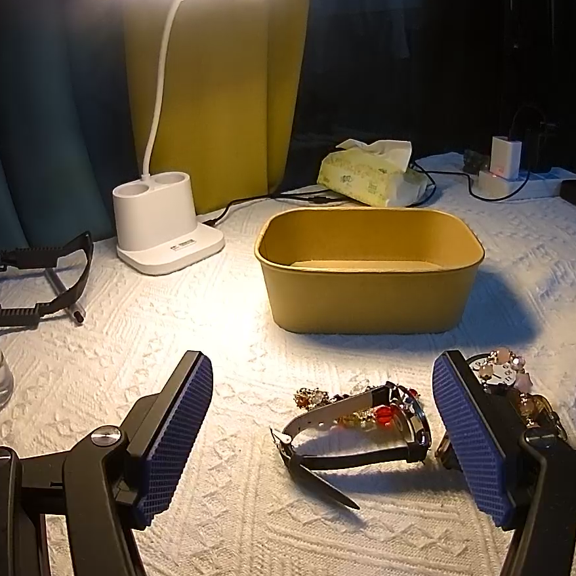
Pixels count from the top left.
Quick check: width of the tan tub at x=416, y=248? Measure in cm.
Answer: 14.2 cm
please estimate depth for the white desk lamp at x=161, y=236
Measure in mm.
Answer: 395 mm
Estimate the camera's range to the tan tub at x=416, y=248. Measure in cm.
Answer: 36.1 cm
